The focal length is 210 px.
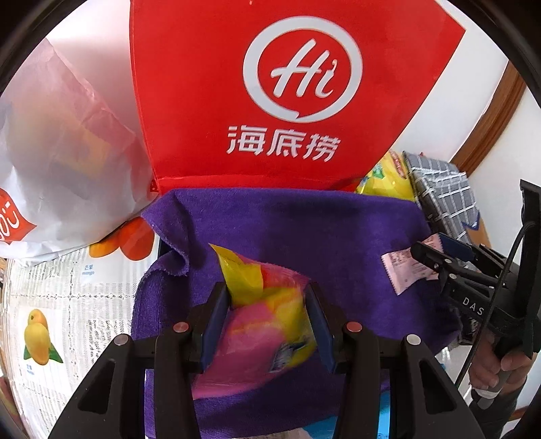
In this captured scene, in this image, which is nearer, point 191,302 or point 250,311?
point 250,311

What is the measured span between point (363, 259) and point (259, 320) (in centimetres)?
17.1

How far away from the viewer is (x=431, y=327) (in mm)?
184

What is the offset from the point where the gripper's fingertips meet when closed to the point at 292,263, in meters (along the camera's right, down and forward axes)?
(0.026, -0.007, 0.070)

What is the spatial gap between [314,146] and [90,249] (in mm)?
246

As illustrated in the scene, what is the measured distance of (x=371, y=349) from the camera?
59 mm

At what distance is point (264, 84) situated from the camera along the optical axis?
110mm

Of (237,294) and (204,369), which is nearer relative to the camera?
(204,369)

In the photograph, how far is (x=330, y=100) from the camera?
124 mm

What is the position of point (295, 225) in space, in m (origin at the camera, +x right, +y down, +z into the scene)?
(0.030, -0.010, 0.220)

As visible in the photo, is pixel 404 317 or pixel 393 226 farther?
pixel 393 226

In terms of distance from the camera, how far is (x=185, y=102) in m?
0.109

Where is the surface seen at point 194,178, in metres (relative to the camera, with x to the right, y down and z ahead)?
(-0.065, -0.051, 0.174)

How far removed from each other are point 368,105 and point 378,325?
8.28 inches

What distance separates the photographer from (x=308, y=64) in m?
0.098

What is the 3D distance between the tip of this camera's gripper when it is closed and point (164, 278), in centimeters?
7.5

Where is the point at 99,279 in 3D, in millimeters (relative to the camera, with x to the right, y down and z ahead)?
(-163, 43, 151)

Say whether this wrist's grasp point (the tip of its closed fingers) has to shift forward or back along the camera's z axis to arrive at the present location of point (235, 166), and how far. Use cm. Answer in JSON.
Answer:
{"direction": "forward", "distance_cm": 4.2}

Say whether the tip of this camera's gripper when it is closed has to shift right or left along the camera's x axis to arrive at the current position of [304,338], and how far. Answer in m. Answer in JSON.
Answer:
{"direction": "right", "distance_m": 0.021}

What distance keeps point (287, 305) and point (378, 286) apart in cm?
15.7

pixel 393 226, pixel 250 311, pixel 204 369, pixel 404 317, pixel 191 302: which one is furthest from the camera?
pixel 393 226

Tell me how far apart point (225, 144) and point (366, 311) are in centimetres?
20.7

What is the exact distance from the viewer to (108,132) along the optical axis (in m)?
0.122

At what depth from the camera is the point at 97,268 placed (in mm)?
155

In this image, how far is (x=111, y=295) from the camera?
0.485ft

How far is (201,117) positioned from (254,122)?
0.128 feet

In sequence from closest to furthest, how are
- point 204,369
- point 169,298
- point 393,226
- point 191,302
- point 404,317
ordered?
1. point 204,369
2. point 169,298
3. point 191,302
4. point 404,317
5. point 393,226
